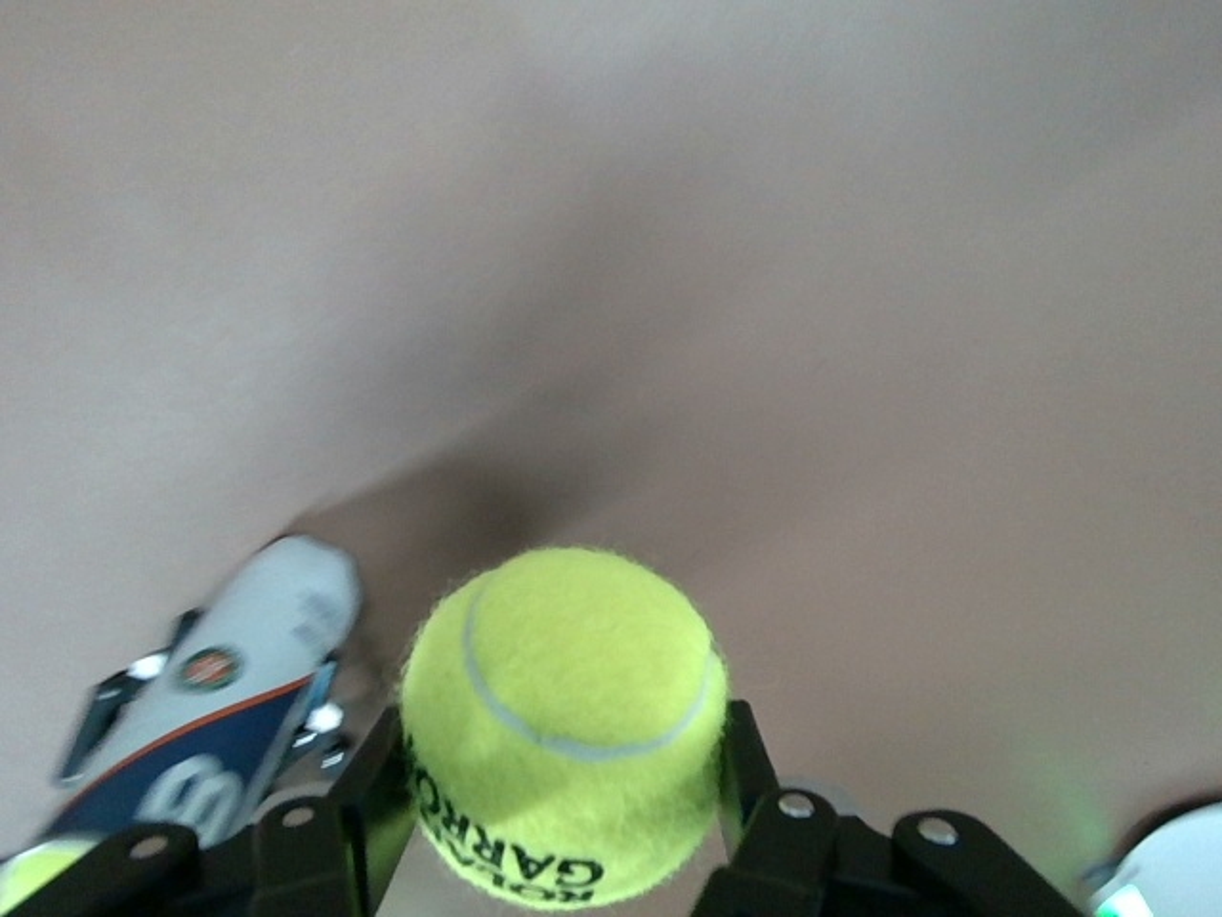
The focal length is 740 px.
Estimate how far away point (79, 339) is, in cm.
39.8
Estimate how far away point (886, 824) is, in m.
0.56
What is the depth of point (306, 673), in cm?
39.1
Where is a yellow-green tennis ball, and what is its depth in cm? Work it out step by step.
Location: (566, 688)
Opposite edges: (405, 728), (720, 728)
Size in the image = 720 - 405 = 315 px
Physical size ≈ 5.8 cm
Distance = focal length · physical size / size in the image = 740 · 5.8 / 315 = 13.6 cm
